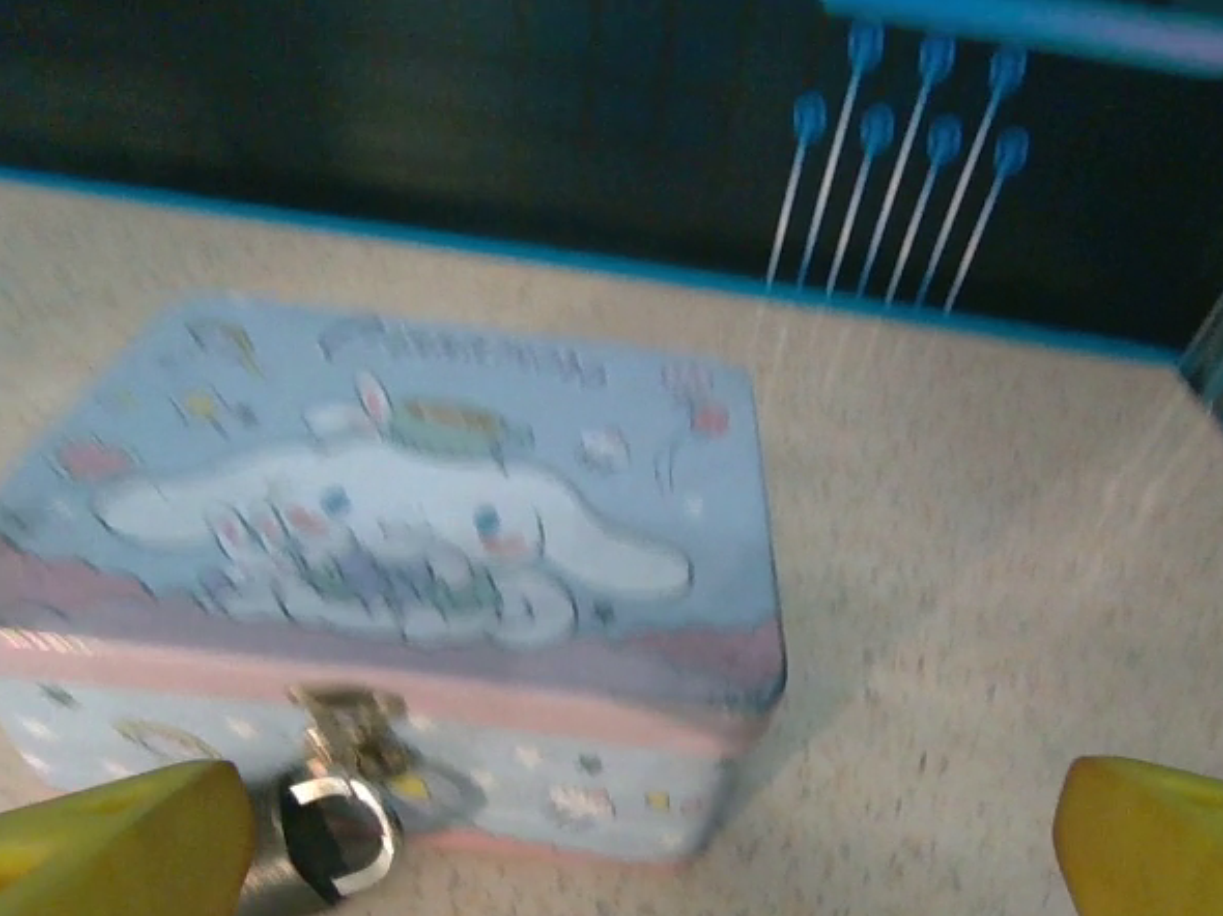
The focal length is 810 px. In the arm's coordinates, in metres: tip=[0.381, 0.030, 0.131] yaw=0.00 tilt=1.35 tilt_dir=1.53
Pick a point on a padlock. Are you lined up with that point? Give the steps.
Padlock: at (301, 875)
Spot straight below the gripper: below the picture
Gap right in the picture: about -0.060 m
Gap up in the picture: about 0.030 m
Picture right, in the arm's axes = (cos(yaw), sin(yaw)) = (cos(0.00), sin(0.00)) = (1.000, 0.000)
Picture up, in the arm's axes = (-sin(yaw), cos(yaw)) = (0.000, 1.000)
Move = gap right * picture right + gap up * picture up = -0.060 * (1.000, 0.000) + 0.030 * (0.000, 1.000) = (-0.060, 0.030) m
Target = tip + move = (0.381, 0.030) + (-0.060, 0.030) = (0.321, 0.060) m
Distance to move = sqrt((-0.060)^2 + 0.030^2) = 0.067 m
Lined up (within 0.02 m)? 0.067 >= 0.02, so no
